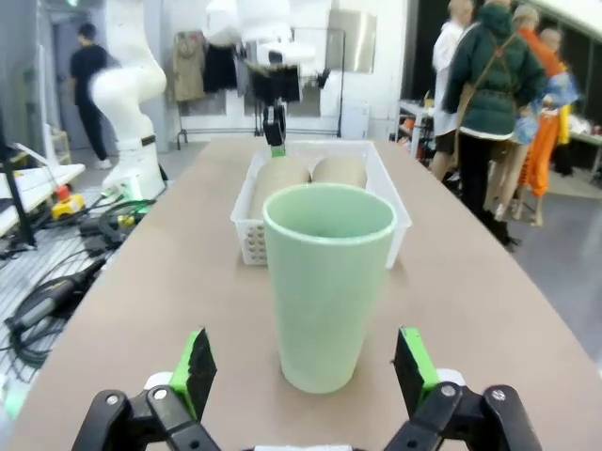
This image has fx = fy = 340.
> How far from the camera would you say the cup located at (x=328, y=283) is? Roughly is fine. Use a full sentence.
The cup located at (x=328, y=283) is at a depth of 0.2 m.
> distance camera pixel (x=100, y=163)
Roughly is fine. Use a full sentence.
From the lens, pixel (x=100, y=163) is about 3.4 m away.
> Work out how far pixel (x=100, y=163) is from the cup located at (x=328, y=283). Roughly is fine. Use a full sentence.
Pixel (x=100, y=163) and the cup located at (x=328, y=283) sit about 4.1 m from each other.
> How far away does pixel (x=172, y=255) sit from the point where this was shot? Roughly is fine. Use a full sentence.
In camera coordinates, pixel (x=172, y=255) has a depth of 0.4 m.
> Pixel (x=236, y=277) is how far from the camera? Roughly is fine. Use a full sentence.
In this image, the depth of pixel (x=236, y=277) is roughly 0.4 m.
